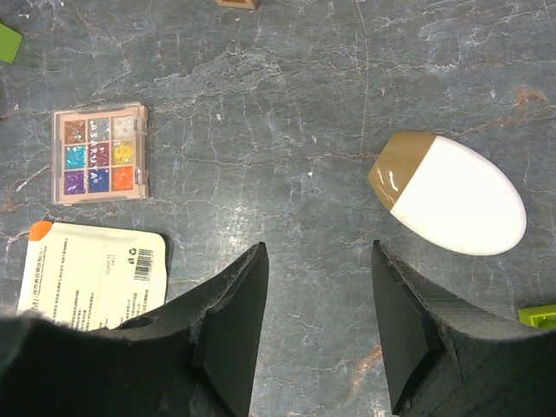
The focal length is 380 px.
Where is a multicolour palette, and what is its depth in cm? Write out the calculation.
Pixel: (98, 132)
Endpoints: (99, 107), (100, 200)
Size in pixels = sqrt((100 - 99)**2 + (200 - 107)**2) = 93 px
True size ~ 7.1 cm
Depth = focal length * true size / size in pixels = 380 * 7.1 / 93 = 29.0 cm
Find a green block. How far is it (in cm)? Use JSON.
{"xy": [551, 316], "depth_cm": 22.5}
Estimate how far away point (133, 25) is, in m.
0.286
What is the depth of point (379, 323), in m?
0.127
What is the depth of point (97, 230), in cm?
27.6
